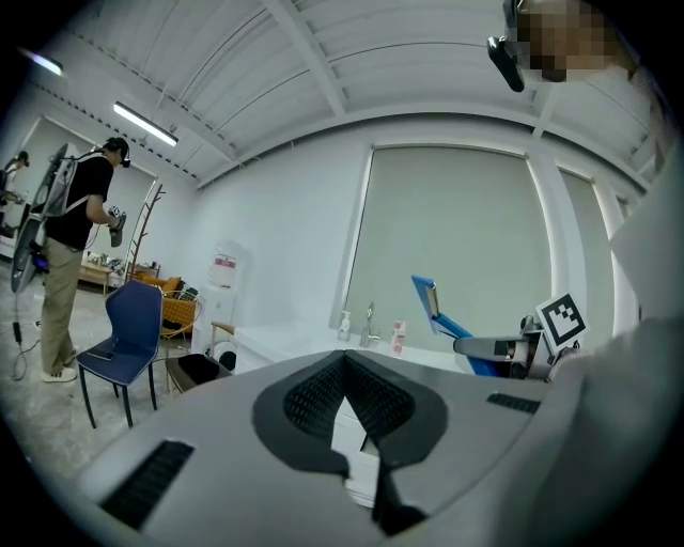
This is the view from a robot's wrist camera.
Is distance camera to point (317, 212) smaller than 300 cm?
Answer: Yep
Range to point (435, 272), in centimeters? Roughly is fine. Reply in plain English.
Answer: The camera is separated from point (435, 272) by 98 cm.
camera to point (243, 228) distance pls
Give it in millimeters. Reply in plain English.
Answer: The range from the camera to point (243, 228) is 1640 mm.
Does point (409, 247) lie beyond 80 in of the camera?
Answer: Nope
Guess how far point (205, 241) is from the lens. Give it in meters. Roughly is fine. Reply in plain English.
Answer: Point (205, 241) lies at roughly 2.02 m from the camera.
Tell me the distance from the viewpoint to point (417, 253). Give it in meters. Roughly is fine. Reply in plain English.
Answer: In camera coordinates, point (417, 253) has a depth of 1.05 m.
